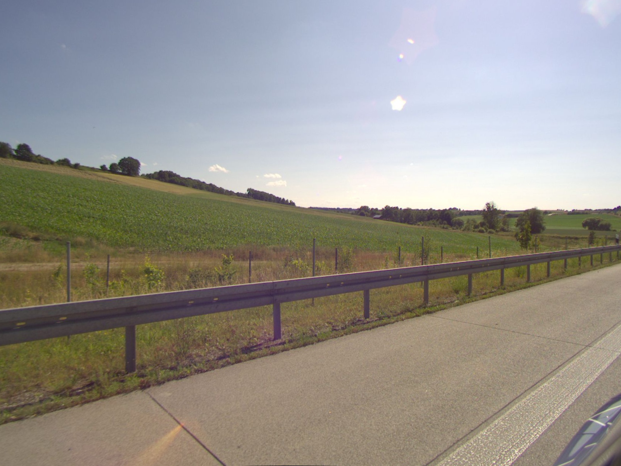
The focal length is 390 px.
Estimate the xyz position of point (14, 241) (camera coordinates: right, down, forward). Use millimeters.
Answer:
(-21225, 603, 26638)

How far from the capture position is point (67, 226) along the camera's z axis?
3355 cm

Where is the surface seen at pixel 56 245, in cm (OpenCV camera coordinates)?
(-1876, 90, 2749)

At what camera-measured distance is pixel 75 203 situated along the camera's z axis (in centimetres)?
5058

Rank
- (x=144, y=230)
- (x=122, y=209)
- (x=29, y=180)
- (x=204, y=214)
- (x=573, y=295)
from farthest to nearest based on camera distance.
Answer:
(x=29, y=180) > (x=204, y=214) > (x=122, y=209) > (x=144, y=230) > (x=573, y=295)

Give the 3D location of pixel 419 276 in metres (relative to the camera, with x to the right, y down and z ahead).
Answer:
(2.15, 0.82, 7.75)

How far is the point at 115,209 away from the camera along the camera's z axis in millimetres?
51150

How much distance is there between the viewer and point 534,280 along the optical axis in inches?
459

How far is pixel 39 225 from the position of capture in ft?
102

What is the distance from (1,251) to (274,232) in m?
35.9

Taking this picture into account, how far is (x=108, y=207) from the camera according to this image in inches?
2011

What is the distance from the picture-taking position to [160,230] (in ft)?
123

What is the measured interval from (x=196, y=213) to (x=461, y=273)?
59.8 metres

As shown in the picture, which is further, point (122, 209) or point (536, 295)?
point (122, 209)

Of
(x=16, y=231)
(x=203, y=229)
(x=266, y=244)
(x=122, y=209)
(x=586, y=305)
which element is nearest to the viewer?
(x=586, y=305)

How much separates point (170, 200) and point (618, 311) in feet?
249

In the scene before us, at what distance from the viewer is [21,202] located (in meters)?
43.0

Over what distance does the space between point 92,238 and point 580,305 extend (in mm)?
31189

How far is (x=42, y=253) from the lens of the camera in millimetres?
22105

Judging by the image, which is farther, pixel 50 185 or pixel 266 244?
pixel 50 185

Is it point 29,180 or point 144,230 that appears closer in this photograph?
point 144,230

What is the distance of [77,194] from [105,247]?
39.4m

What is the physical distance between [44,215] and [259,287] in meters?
39.0
